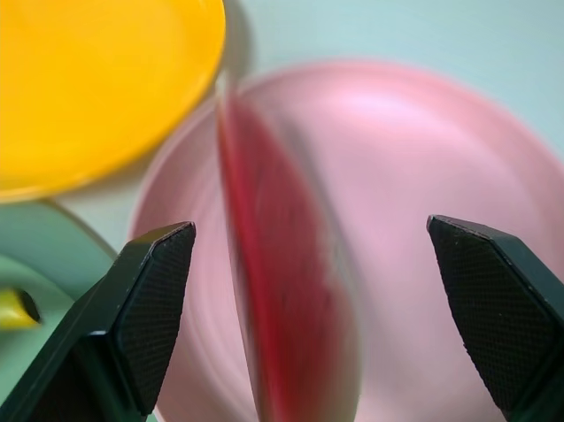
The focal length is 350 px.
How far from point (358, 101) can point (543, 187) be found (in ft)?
0.327

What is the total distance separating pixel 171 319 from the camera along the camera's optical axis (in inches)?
3.21

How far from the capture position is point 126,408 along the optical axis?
0.064m

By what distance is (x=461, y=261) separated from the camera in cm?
8.6

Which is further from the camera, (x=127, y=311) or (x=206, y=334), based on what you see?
(x=206, y=334)

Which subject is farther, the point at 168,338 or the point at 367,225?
the point at 367,225

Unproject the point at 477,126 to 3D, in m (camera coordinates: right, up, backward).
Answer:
(0.103, 0.044, -0.184)

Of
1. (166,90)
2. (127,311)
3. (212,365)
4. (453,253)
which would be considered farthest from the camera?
(166,90)

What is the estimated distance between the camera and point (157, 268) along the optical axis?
7.3 centimetres

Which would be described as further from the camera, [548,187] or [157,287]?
[548,187]

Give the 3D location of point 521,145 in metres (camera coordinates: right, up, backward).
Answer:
(0.121, 0.033, -0.175)

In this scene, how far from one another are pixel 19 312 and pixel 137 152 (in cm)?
8.2

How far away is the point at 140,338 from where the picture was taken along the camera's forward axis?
0.065 meters

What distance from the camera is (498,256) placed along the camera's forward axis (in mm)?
73

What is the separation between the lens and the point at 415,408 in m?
0.136

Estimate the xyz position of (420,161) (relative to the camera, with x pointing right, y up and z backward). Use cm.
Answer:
(7.2, 2.6, -18.2)

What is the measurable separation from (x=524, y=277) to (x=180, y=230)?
0.078m

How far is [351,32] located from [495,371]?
0.203 metres

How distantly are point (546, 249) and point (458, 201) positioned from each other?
0.042 m

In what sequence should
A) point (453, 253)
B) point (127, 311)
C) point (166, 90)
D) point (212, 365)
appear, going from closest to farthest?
point (127, 311) → point (453, 253) → point (212, 365) → point (166, 90)

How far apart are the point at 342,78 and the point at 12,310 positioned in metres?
0.182

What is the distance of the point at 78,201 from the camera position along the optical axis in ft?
0.546

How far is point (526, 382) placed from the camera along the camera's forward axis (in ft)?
0.213
